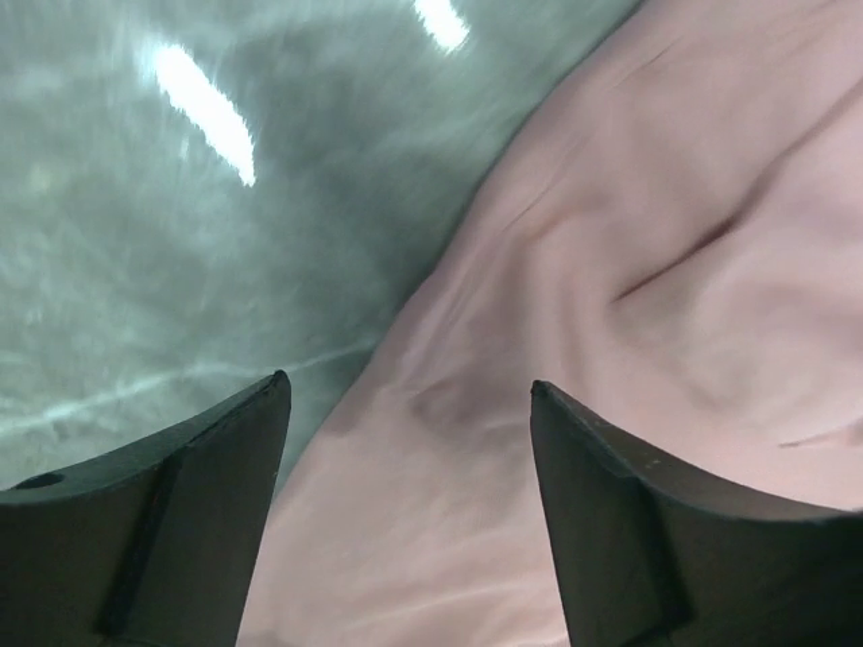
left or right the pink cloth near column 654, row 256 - right
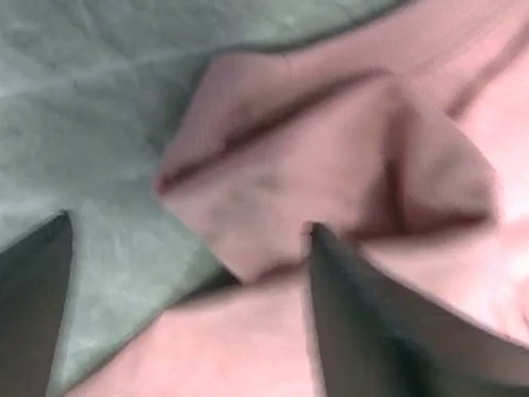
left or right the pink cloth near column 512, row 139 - right
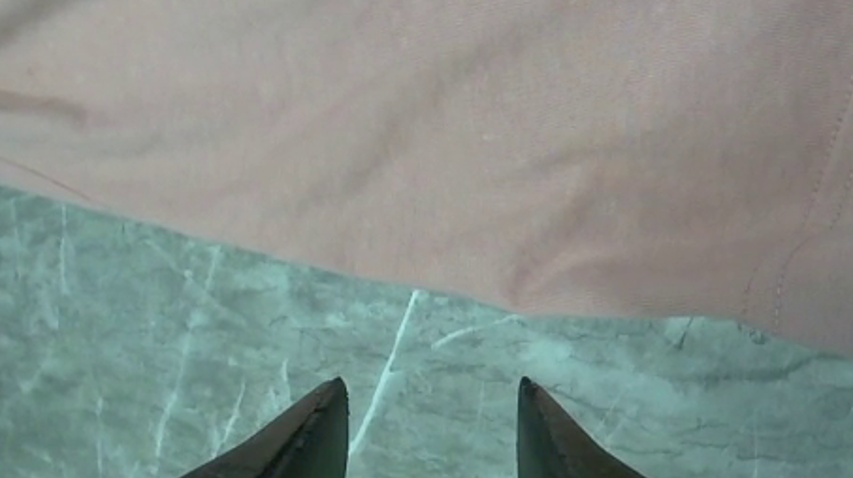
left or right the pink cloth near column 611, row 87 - right
